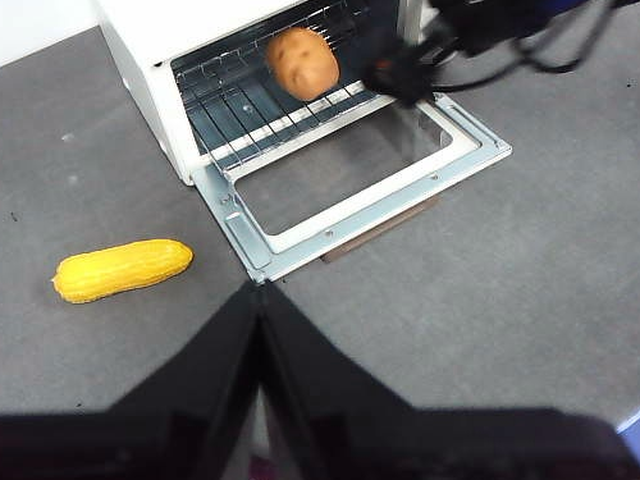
Width of the potato please. (in cm) Roughly is fine.
Answer:
6 cm
how far is the potato at pixel (304, 64) from the rack at pixel (241, 113) in real life
(in cm) Roughly is fine.
Answer:
13 cm
The potato is how far from the camera in cm? Roughly is fine.
Answer:
58 cm
